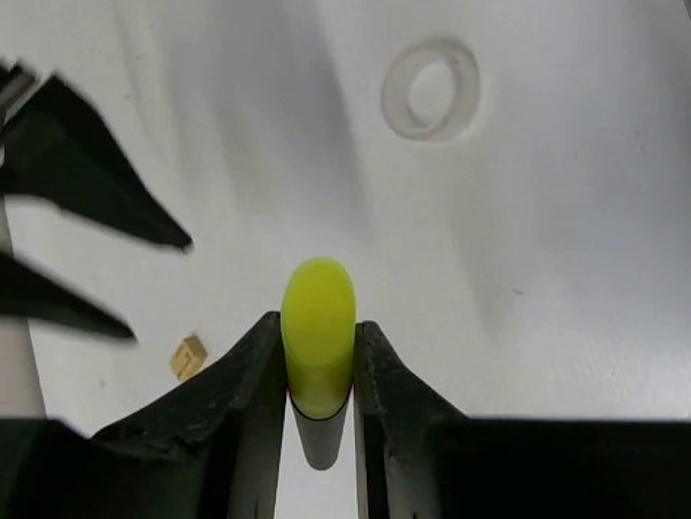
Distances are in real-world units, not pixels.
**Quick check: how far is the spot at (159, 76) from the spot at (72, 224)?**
I get 20.3 centimetres.

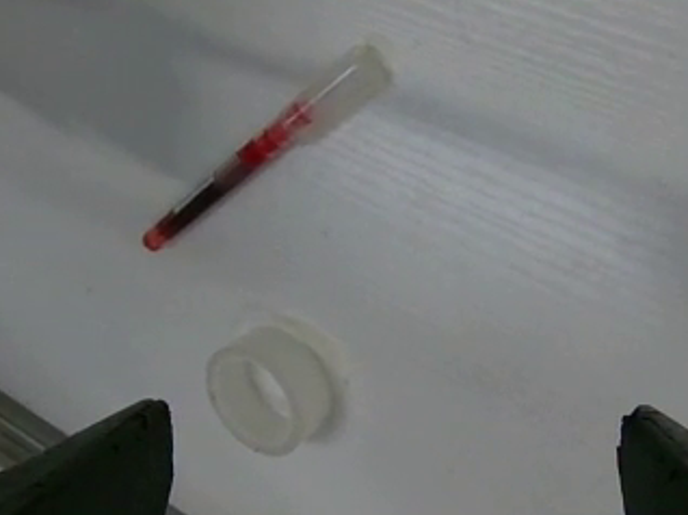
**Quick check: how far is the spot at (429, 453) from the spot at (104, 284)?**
I get 17.6 centimetres.

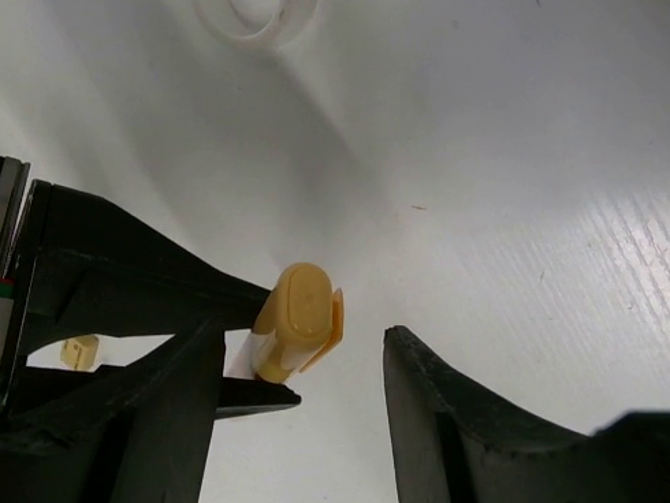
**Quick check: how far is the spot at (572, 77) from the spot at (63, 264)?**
I get 17.7 centimetres.

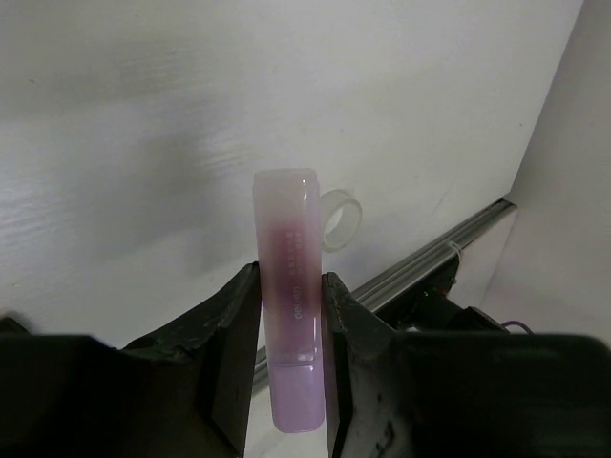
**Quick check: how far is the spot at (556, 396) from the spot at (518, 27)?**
I get 47.6 centimetres.

